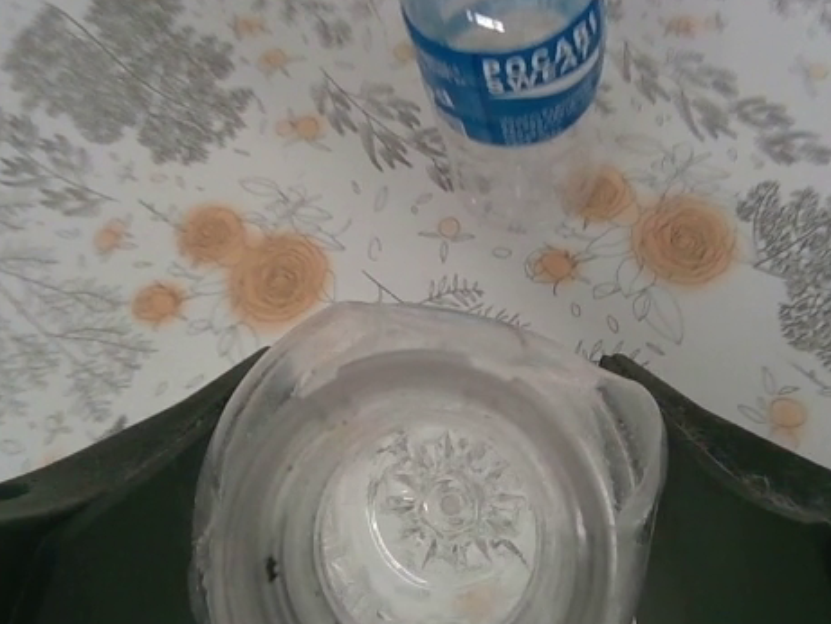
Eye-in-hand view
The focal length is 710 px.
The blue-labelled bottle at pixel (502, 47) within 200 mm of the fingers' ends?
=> yep
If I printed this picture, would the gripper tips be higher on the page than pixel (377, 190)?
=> nope
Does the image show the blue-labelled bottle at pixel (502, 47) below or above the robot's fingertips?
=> above
